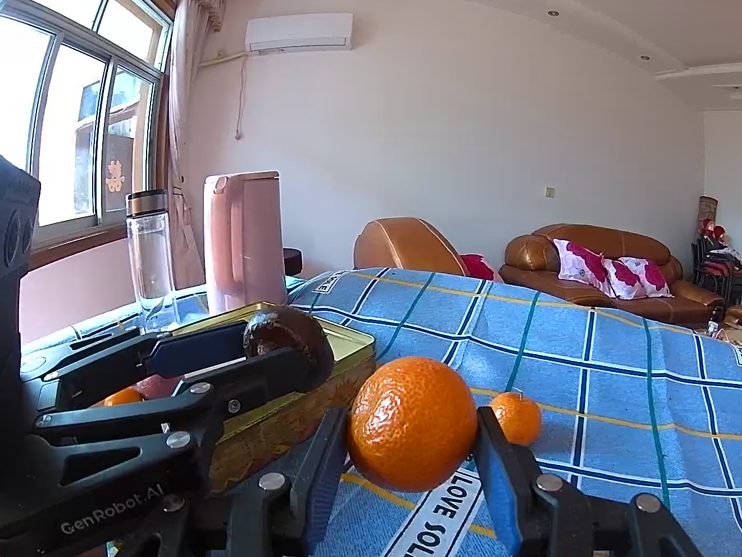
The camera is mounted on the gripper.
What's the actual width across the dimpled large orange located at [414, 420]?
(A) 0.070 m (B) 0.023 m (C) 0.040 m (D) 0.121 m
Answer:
C
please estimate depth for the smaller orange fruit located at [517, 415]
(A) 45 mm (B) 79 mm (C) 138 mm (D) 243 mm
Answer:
D
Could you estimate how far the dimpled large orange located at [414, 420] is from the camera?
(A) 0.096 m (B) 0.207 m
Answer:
A
